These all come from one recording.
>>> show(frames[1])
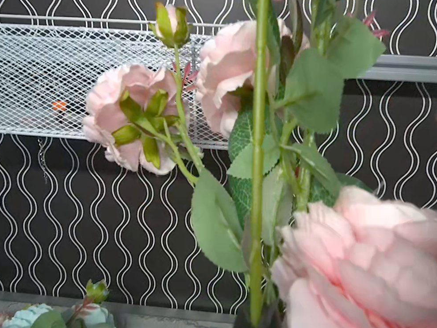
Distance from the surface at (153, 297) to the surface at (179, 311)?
approx 5.4 centimeters
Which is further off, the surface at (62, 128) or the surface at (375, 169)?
The surface at (375, 169), it's more distant.
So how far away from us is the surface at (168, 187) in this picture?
Depth: 50.3 centimeters.
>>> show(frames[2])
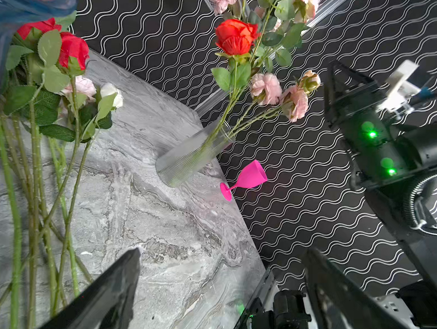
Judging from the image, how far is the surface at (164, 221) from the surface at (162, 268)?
roughly 8.7 centimeters
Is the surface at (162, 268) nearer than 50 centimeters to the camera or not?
yes
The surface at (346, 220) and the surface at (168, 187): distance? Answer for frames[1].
Around 42.6 centimeters, point to point.
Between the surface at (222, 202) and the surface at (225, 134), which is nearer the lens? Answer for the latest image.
The nearer one is the surface at (225, 134).
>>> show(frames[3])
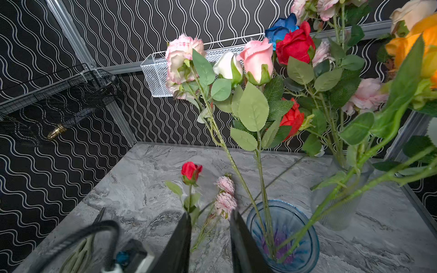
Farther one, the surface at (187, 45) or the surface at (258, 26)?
I think the surface at (258, 26).
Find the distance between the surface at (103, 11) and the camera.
That's 57.8 centimeters.
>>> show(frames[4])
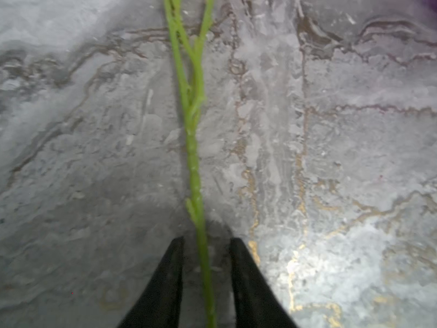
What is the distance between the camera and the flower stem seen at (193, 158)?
10.2 centimeters or so.
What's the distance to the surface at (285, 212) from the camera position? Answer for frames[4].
About 10.2 centimeters from the camera.
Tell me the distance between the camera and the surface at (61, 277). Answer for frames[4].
The surface at (61, 277) sits about 9.6 centimeters away.
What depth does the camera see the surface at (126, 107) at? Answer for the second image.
Looks like 50.0 centimeters.
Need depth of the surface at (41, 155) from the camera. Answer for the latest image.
It's 10.0 centimeters away.
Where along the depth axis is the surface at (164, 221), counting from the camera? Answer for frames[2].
Around 42.5 centimeters.
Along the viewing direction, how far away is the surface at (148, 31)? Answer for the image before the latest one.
The camera is 57.5 centimeters from the surface at (148, 31).
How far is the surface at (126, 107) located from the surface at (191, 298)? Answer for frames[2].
About 44.6 centimeters, straight-line.
